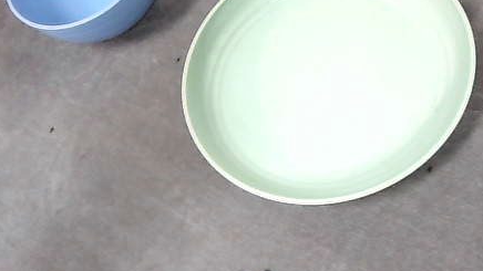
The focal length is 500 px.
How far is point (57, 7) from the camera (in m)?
0.443
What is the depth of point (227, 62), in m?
0.386
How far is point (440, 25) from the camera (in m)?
0.341
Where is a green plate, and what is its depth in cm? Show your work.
Position in the image: (329, 68)
Endpoints: (194, 142), (461, 9)
Size in the image = √((461 − 194)² + (142 − 9)²) = 298 px
Real size ≈ 19.9 cm
Distance = focal length × real size ÷ size in the image = 500 × 19.9 ÷ 298 = 33.4 cm
